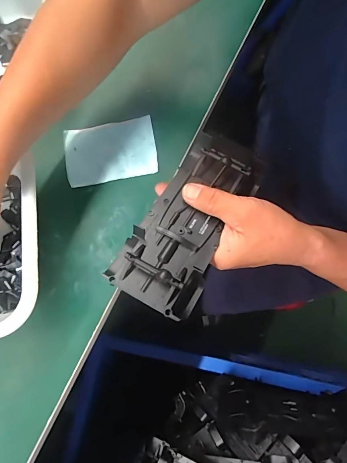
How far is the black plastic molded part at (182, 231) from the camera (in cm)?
28.8
